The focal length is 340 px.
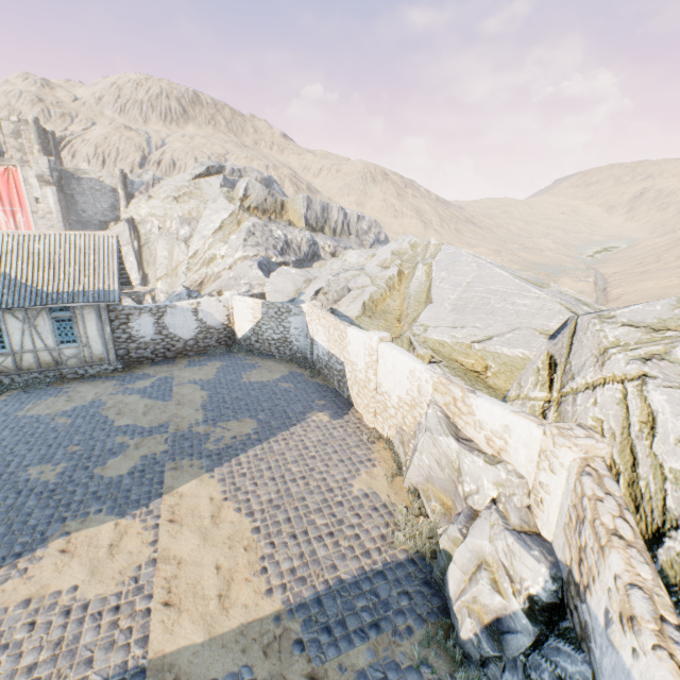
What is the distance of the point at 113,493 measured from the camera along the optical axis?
28.1 feet

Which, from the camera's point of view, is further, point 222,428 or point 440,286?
point 440,286

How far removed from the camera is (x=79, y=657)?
5.20 metres

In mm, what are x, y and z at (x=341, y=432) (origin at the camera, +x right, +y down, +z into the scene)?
(53, 3089, 11297)

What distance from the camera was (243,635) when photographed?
5.50 meters

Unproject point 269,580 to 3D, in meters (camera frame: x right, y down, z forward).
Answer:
(-1.33, 4.52, 6.39)

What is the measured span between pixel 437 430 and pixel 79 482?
30.4 ft

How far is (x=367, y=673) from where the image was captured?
5.03 metres

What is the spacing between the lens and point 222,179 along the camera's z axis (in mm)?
44438

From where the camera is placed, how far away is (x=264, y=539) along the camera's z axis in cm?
727

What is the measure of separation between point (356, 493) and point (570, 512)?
489 centimetres

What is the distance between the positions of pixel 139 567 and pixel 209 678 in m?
2.65

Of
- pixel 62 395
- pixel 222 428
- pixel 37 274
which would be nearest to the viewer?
pixel 222 428

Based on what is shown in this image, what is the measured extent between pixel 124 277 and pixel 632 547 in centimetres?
2236

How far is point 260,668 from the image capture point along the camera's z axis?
507 cm

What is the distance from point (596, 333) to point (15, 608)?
39.4 ft

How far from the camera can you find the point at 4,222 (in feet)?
124

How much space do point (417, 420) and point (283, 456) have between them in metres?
4.06

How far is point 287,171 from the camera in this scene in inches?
3029

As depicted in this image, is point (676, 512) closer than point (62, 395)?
Yes

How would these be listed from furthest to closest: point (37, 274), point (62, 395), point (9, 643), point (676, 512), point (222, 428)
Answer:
point (37, 274) > point (62, 395) > point (222, 428) > point (9, 643) > point (676, 512)

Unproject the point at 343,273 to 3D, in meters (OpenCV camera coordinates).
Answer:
(0.27, -4.87, 24.92)

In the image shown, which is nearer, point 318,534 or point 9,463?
point 318,534
